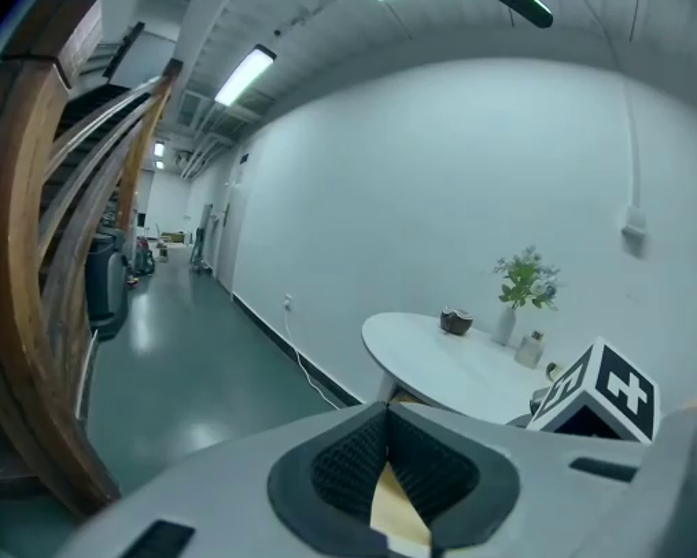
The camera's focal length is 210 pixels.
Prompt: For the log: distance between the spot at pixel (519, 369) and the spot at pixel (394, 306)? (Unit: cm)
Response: About 61.9 centimeters.

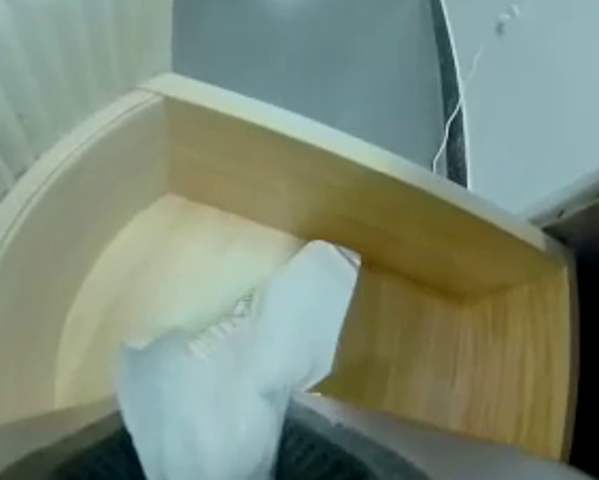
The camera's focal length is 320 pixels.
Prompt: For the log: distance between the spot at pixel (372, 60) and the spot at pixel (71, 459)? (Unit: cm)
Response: About 147.6 centimeters.

